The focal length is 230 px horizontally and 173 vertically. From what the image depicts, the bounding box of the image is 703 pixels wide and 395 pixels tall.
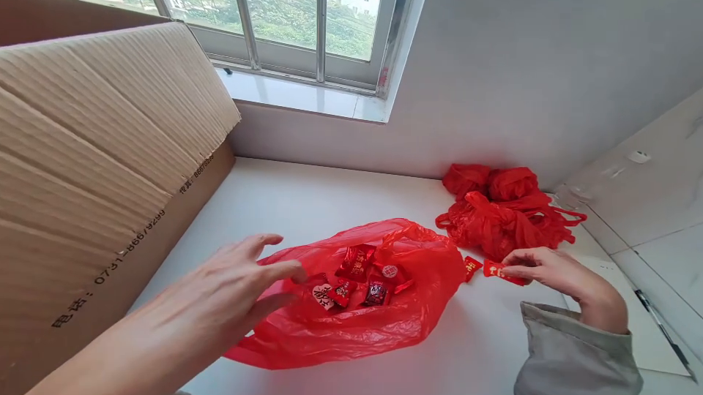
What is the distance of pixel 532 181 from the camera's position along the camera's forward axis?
0.43 metres

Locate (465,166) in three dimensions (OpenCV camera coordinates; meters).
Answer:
(0.253, -0.090, 0.473)

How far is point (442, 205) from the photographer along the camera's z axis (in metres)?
0.53

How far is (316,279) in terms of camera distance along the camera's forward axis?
13.45 inches

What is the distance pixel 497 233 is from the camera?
1.175ft

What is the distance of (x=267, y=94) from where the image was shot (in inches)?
22.03

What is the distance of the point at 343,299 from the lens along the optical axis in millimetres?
316

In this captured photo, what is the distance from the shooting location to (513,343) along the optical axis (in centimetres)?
33.3

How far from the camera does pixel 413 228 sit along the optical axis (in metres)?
0.24

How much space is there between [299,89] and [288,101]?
5.3 centimetres

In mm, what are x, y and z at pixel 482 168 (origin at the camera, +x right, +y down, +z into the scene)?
(296, -85, 472)

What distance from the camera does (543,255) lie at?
254 millimetres

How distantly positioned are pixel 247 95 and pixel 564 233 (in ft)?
2.56

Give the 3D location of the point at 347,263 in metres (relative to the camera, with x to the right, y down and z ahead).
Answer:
(-0.002, 0.128, 0.353)
